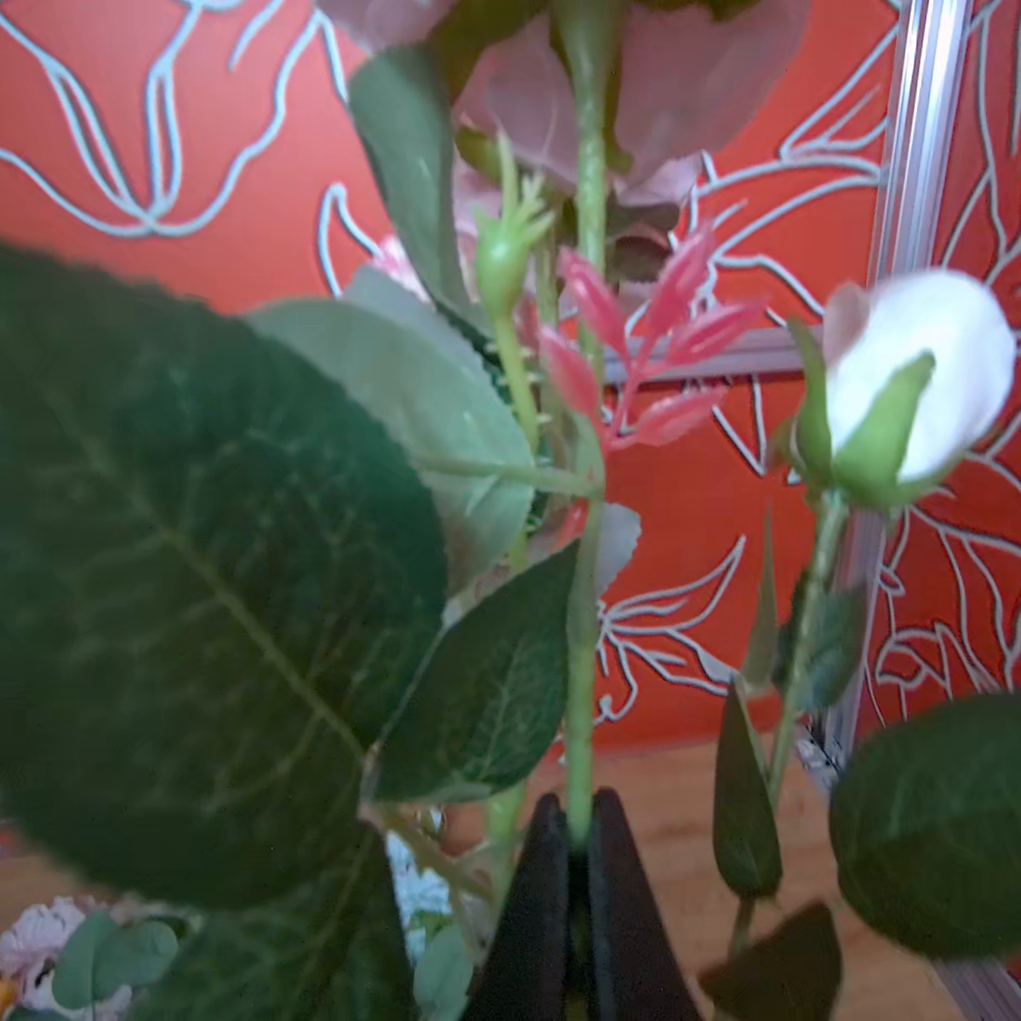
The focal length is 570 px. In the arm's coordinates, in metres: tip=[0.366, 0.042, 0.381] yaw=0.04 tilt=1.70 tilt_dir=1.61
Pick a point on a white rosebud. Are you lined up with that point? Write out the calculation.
White rosebud: at (921, 371)
Going straight down, the gripper lands at: (573, 819)
Offset right in the picture ≈ 0.088 m
Offset up in the picture ≈ 0.065 m
Picture right, in the arm's axes = (cos(yaw), sin(yaw)) = (cos(0.04), sin(0.04)) = (0.999, 0.040)
Picture up, in the arm's axes = (-sin(yaw), cos(yaw)) = (-0.040, 0.999)
Move = offset right × picture right + offset up × picture up = 0.088 × (0.999, 0.040) + 0.065 × (-0.040, 0.999) = (0.085, 0.068) m
Target = tip + move = (0.366, 0.042) + (0.085, 0.068) = (0.451, 0.110) m
Length of the move = √(0.085² + 0.068²) = 0.109 m
Lined up (within 0.02 m)? 0.109 ≥ 0.02, so no
